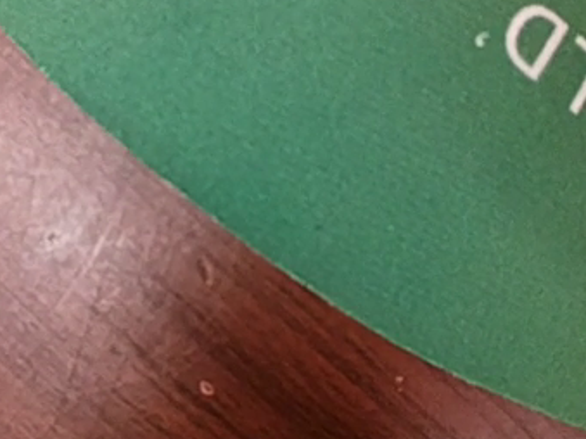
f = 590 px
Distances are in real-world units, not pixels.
distance between the spot at pixel (273, 23) and the spot at pixel (325, 351) = 0.05 meters
camera-to-spot at pixel (149, 220) distance = 0.08 meters
3D dist the spot at pixel (92, 341) to the spot at pixel (581, 332) = 0.08 meters
the spot at pixel (196, 23) camera depth = 0.08 meters
spatial distance the spot at pixel (196, 23) to the spot at pixel (71, 412) = 0.07 meters
